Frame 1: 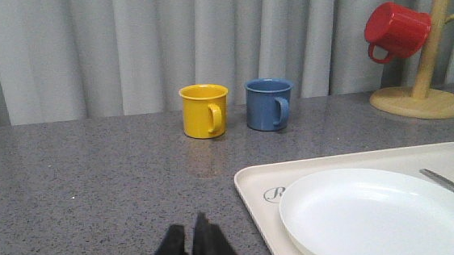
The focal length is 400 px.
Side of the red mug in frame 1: right.
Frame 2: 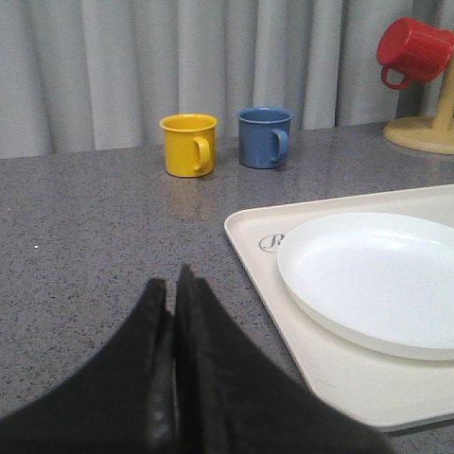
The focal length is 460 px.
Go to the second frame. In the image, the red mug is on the right.
